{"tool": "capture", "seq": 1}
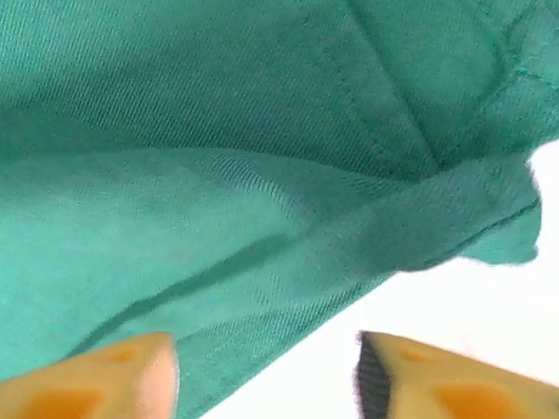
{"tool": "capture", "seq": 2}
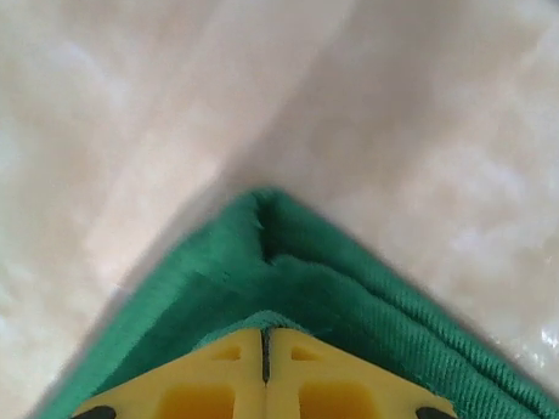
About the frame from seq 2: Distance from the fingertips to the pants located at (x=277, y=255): 3 cm.
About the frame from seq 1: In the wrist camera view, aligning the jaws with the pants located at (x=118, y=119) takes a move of 5 cm to the left and 1 cm up.
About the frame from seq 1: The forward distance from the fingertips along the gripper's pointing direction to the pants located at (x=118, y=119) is 10 cm.
